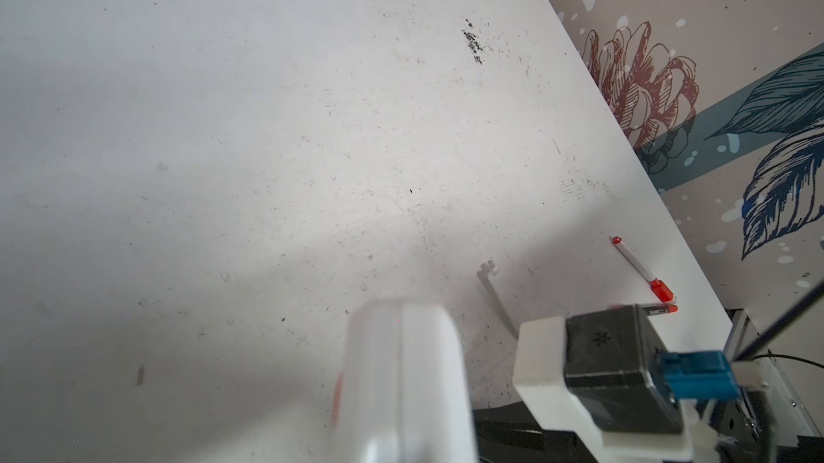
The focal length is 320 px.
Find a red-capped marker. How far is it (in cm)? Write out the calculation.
Position in the image: (657, 284)
Opposite edges: (616, 236), (670, 301)
Apparent size = √((670 − 616)² + (301 − 236)²) = 85 px
Actual size ≈ 10.5 cm
Depth = focal length × actual size / apparent size = 320 × 10.5 / 85 = 39.5 cm
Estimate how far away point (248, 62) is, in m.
0.235
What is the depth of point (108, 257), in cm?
16.0
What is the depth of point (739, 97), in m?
0.465
